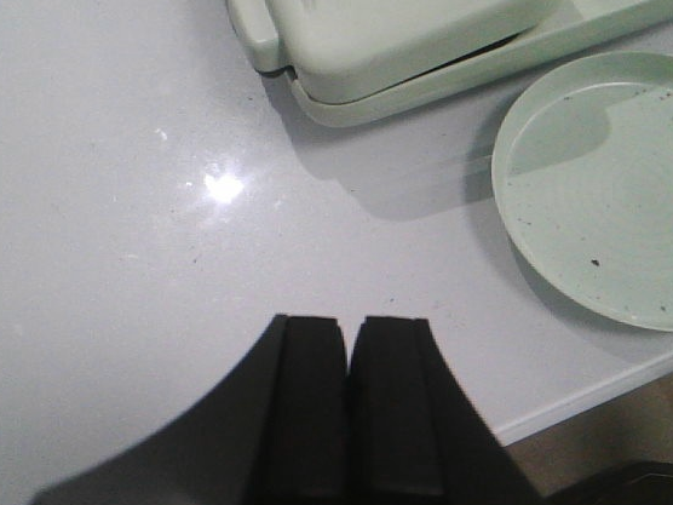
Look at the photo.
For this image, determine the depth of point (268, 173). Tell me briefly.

Roughly 40.0 cm from the viewpoint.

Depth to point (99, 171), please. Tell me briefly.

Estimated at 41.1 cm.

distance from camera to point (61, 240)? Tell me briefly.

39.4 cm.

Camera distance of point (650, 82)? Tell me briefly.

Close to 38.8 cm.

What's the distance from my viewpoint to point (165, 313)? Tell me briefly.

About 37.1 cm.

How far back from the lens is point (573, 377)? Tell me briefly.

About 33.4 cm from the camera.

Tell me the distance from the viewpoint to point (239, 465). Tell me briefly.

It's roughly 7.1 cm from the lens.

